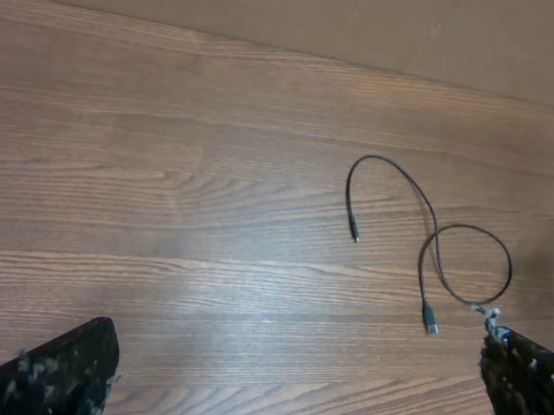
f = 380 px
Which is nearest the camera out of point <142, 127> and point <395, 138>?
Point <142, 127>.
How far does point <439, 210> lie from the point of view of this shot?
63.7cm.
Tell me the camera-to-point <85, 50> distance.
57.7cm.
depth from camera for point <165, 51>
60.8cm.
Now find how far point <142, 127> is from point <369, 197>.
36.7cm.
